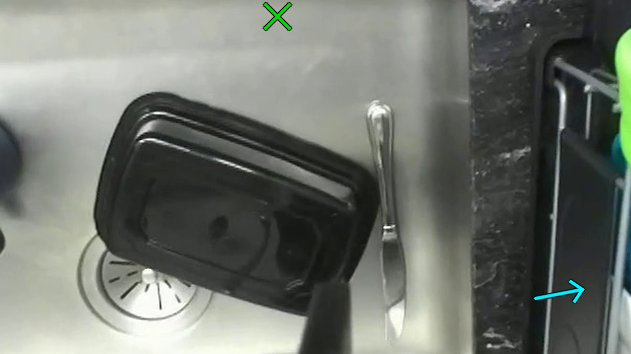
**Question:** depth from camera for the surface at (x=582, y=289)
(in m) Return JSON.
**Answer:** {"estimate_m": 0.373}

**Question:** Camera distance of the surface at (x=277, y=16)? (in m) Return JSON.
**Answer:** {"estimate_m": 0.606}

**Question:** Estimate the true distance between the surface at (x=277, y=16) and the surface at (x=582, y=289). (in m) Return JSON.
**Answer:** {"estimate_m": 0.342}

